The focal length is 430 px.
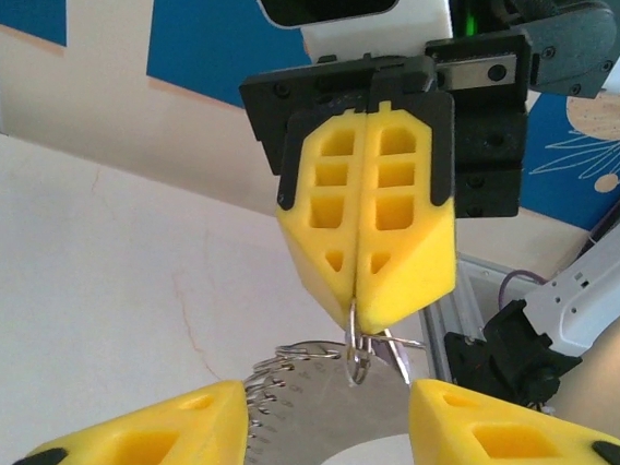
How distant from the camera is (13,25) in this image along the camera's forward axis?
23.77 inches

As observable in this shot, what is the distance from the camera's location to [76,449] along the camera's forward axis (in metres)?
0.07

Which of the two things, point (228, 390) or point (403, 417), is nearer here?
point (228, 390)

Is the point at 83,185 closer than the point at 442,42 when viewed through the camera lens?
No

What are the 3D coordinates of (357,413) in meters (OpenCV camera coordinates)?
(0.015, 0.055, 0.130)

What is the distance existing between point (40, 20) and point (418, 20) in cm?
64.9

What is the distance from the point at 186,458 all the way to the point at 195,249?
52.9 centimetres

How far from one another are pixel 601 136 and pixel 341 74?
66.6 centimetres

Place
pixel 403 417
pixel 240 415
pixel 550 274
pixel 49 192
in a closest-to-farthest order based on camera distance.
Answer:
pixel 240 415 < pixel 403 417 < pixel 49 192 < pixel 550 274

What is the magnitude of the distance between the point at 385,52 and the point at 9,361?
42.0cm

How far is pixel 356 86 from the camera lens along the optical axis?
14.8 centimetres

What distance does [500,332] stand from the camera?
463 mm

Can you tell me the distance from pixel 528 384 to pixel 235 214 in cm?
44.9

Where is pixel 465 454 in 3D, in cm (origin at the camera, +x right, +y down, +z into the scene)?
(2.3, 3.2, 6.0)

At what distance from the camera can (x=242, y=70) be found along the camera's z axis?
62.0 centimetres

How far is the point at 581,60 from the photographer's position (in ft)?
0.66

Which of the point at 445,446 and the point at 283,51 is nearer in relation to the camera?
the point at 445,446

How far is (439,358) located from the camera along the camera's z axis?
0.57 meters

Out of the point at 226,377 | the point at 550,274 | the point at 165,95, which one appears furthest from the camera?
the point at 550,274

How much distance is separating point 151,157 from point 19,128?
208 mm

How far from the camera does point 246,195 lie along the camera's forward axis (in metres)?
0.74

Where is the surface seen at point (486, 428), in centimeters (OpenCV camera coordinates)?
(2.9, 3.2, 6.9)

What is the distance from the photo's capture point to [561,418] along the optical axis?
55.1cm
